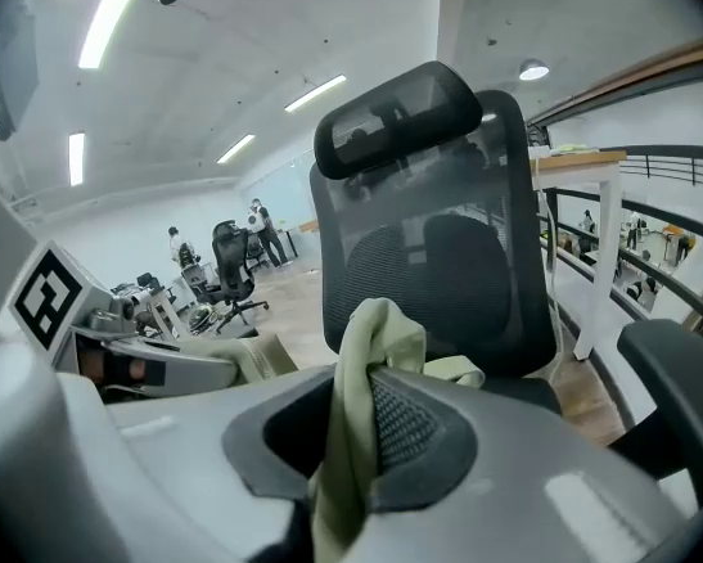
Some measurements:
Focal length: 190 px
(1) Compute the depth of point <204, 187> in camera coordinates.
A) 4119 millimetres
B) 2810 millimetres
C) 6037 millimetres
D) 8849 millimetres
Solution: A
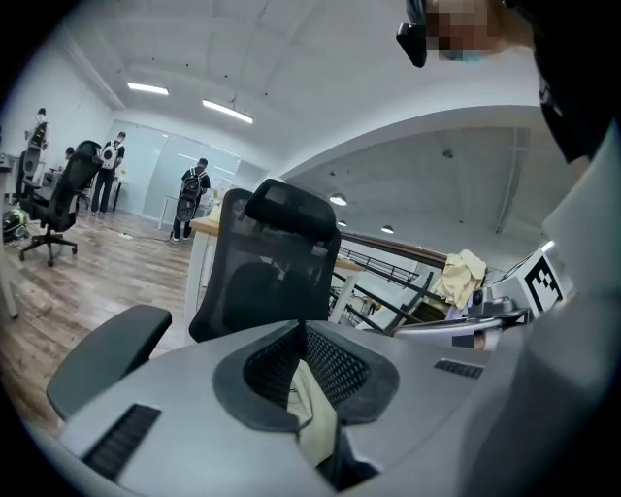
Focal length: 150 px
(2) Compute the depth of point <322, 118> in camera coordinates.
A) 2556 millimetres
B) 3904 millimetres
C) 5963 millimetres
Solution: A
